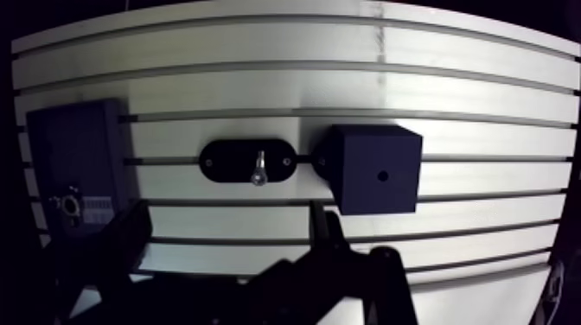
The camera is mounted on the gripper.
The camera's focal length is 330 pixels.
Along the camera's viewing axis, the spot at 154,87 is 332 mm out.
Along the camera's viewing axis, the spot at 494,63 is 327 mm out.
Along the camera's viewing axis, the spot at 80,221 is 365 mm out.
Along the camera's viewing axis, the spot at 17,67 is 315 mm out.
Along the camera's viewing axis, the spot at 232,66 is 334 mm out.
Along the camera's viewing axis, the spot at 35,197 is 369 mm out.
